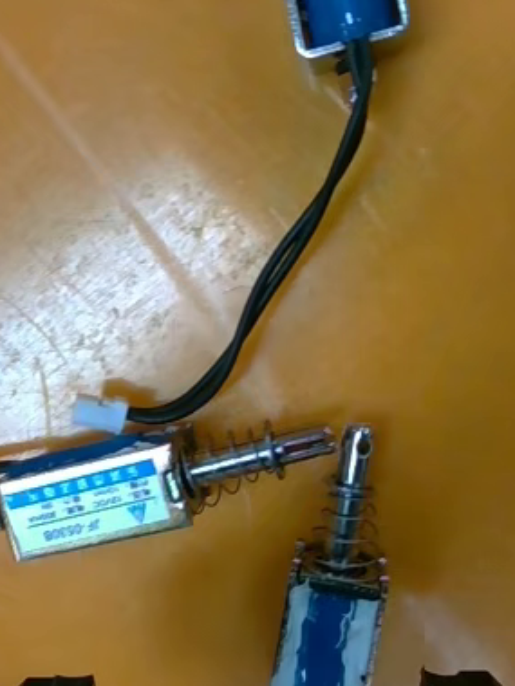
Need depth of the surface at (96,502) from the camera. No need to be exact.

11 cm

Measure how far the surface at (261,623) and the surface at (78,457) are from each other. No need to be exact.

4 cm

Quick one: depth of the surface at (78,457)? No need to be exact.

11 cm

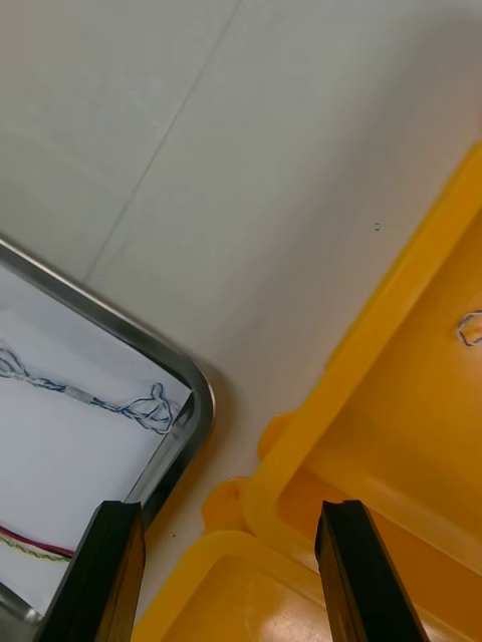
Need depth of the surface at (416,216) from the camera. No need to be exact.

24 cm

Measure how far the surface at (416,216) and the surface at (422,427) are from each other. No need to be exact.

13 cm

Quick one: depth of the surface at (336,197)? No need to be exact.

24 cm

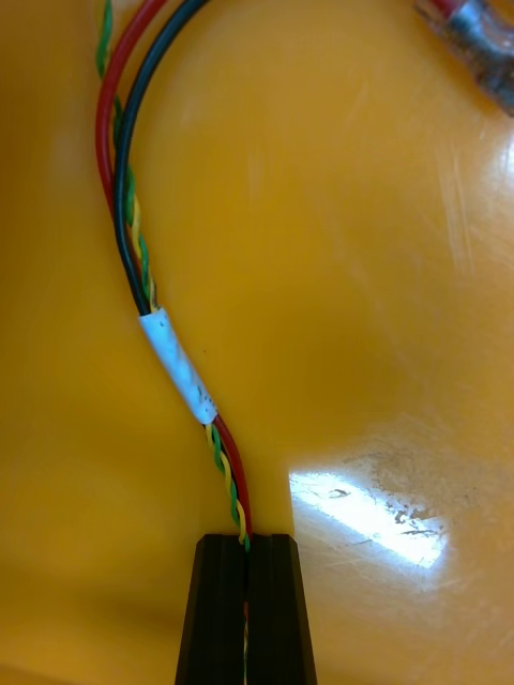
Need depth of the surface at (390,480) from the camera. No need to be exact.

9 cm

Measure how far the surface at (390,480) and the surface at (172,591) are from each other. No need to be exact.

6 cm

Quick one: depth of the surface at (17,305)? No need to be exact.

7 cm

